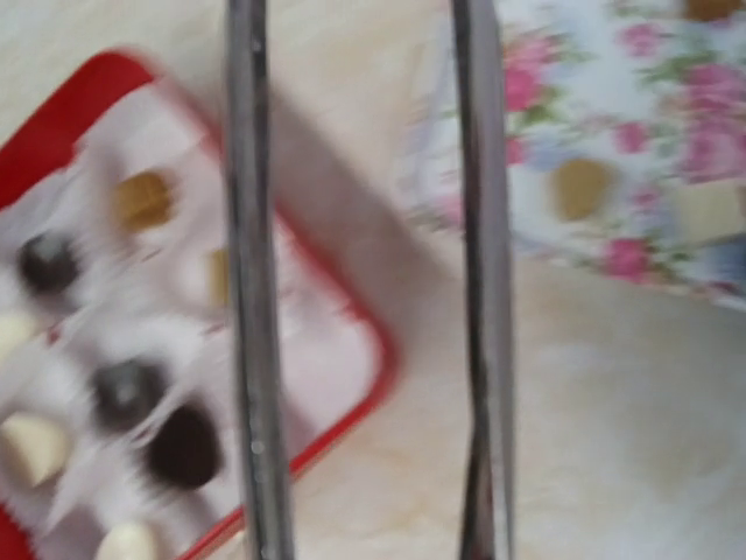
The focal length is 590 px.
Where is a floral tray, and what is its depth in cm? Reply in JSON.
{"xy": [631, 86], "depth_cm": 24.5}
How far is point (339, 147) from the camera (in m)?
0.265
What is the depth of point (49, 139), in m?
0.242
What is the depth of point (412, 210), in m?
0.252
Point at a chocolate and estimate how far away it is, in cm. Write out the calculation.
Position in the image: (182, 455)
Endpoints: (165, 482), (210, 419)
Apparent size = √((210 − 165)² + (482 − 419)²) = 77 px
Actual size ≈ 3.2 cm
Depth = focal length × actual size ÷ apparent size = 590 × 3.2 ÷ 77 = 24.5 cm
